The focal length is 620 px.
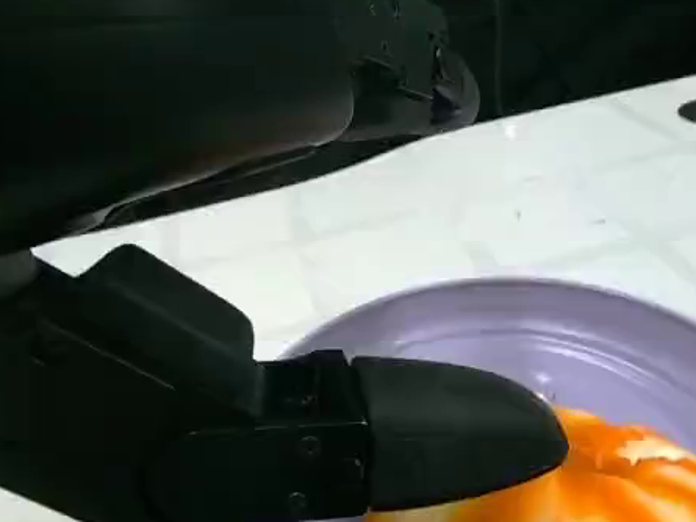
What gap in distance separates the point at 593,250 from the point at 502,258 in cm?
5.1

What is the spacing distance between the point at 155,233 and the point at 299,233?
0.108 meters

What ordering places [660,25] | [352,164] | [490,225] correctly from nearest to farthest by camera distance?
[490,225] → [352,164] → [660,25]

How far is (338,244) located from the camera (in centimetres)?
39.3

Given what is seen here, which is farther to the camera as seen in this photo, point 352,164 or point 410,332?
point 352,164

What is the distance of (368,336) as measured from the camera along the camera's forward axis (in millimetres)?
273

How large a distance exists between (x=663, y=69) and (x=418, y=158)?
471 mm

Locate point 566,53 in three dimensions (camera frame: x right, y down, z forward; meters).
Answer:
(0.263, -0.250, 0.744)

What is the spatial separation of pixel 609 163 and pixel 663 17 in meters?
0.423

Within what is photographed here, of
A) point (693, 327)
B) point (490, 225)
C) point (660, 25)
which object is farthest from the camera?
point (660, 25)

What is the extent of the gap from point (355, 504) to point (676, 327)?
197mm

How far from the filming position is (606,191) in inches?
15.89

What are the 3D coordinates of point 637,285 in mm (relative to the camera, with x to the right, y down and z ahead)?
(150, 13, 315)

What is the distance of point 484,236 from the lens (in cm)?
37.7

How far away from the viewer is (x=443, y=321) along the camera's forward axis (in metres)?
0.279

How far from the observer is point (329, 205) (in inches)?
17.33

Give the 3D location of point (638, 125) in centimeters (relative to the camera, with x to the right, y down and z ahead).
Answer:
(23.1, -10.8, 48.7)

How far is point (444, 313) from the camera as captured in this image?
0.279 m

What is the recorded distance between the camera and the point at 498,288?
27.6 centimetres

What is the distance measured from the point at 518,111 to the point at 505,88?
36 millimetres

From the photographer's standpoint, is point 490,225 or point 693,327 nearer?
point 693,327

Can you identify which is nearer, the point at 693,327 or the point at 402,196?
the point at 693,327

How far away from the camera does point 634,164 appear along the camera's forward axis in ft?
1.413
